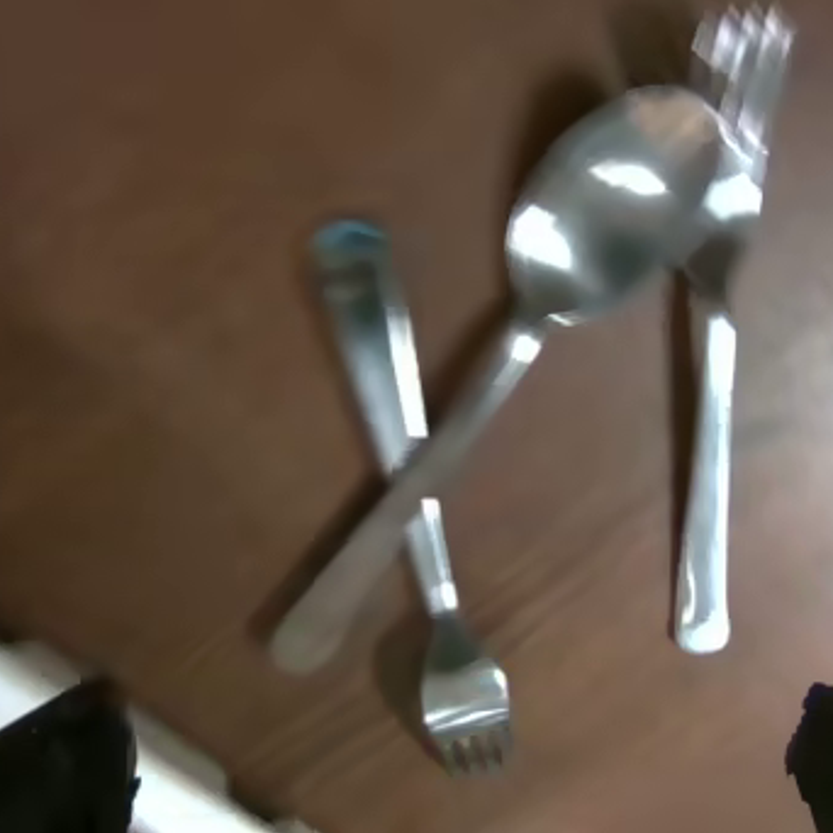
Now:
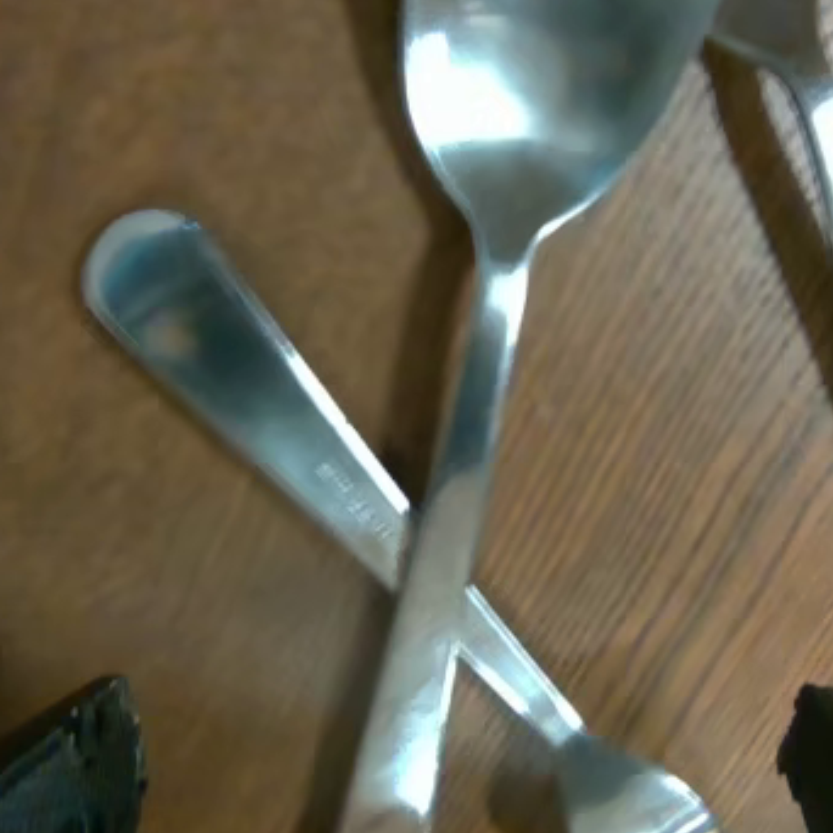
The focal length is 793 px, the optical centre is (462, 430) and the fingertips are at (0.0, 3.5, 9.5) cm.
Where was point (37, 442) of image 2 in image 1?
[240, 309]
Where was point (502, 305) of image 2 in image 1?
[518, 348]
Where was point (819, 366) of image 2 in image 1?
[671, 466]
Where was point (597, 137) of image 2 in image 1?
[604, 287]
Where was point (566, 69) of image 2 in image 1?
[600, 248]
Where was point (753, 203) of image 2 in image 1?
[669, 358]
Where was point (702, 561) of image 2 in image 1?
[562, 552]
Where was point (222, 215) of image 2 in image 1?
[397, 241]
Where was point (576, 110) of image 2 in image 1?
[598, 269]
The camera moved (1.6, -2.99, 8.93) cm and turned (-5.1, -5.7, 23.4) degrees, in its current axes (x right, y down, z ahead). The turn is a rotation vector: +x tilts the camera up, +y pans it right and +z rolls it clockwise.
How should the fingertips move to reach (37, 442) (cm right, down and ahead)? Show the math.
In image 1: (240, 309)
Lens distortion: small
With the camera's turn undone = (240, 309) rotated by (5.1, 5.7, -23.4) degrees = (276, 323)
Disparity in x = 276 - 37 = 239 px
Pixels from centre = 276 - 462 = -186 px
Depth = (focal length * move right - pixels from centre * move ahead) / disparity = (793 * 1.6 - (-186) * 8.93) / 239 = (1268.8 - (-1660.98)) / 239 = 2929.78 / 239 = 12.3 cm
Right of the camera = (x - centre x) * depth / focal length = (37 - 462) * 12.3 / 793 = -6.6 cm
Down from the camera = (y - centre y) * depth / focal length = (442 - 430) * 12.3 / 793 = 0.2 cm
Offset = (right, down, depth) - fingertips = (-6.6, 0.2, 12.3) - (0.0, 3.5, 9.5) = (-6.6, -3.3, 2.8) cm
Between the fingers? no
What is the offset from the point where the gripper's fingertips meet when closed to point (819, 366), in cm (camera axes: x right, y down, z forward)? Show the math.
In image 1: (671, 466)
Lens distortion: small
With the camera's turn undone = (671, 466) rotated by (5.1, 5.7, -23.4) degrees = (739, 292)
Disparity in x = 739 - 819 = -80 px
Pixels from centre = 739 - 462 = 277 px
Depth = (focal length * move right - pixels from centre * move ahead) / disparity = (793 * 1.6 - 277 * 8.93) / (-80) = (1268.8 - 2473.61) / (-80) = -1204.81 / (-80) = 15.1 cm
Right of the camera = (x - centre x) * depth / focal length = (819 - 462) * 15.1 / 793 = 6.8 cm
Down from the camera = (y - centre y) * depth / focal length = (366 - 430) * 15.1 / 793 = -1.2 cm
Offset = (right, down, depth) - fingertips = (6.8, -1.2, 15.1) - (0.0, 3.5, 9.5) = (6.8, -4.7, 5.6) cm
Between the fingers? no
